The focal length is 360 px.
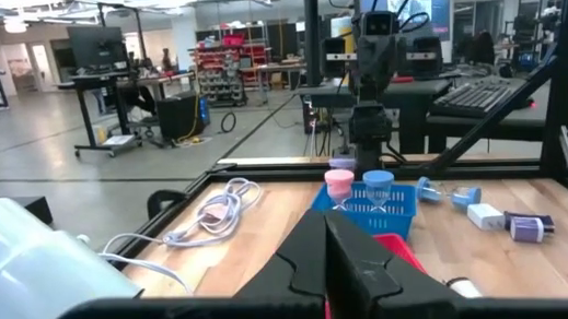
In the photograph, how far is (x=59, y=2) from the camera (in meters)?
4.996

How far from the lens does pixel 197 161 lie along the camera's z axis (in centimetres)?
367.0

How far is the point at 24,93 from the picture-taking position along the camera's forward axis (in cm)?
553.1

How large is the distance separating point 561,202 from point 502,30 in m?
4.530

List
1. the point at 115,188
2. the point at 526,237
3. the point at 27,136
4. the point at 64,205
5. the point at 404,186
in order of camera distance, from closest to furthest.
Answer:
the point at 526,237 → the point at 404,186 → the point at 64,205 → the point at 115,188 → the point at 27,136

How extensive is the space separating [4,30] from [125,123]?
8.935ft

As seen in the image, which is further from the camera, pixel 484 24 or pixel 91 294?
pixel 484 24

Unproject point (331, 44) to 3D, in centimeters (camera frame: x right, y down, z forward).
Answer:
(7.6, -18.5, 56.7)

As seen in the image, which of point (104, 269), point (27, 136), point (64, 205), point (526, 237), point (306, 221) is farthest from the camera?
point (27, 136)

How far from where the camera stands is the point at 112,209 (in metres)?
2.752

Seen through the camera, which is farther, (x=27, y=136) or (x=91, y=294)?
(x=27, y=136)

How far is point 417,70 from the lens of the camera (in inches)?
21.68

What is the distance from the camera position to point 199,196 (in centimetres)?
73.9

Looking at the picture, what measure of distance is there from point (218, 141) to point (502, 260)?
398.6 centimetres

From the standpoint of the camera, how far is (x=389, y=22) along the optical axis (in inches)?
22.34

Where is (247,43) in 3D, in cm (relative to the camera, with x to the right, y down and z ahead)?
(-51.1, -166.0, 506.8)

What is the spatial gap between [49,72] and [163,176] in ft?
11.360

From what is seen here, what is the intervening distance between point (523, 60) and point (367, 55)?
15.273 feet

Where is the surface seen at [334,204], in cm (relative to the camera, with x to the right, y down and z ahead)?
(8.0, 7.2, 56.1)

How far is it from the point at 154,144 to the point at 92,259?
4298 mm

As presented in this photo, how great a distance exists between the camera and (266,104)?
550.6 centimetres

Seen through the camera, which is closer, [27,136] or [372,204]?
[372,204]

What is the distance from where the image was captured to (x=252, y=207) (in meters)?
0.684
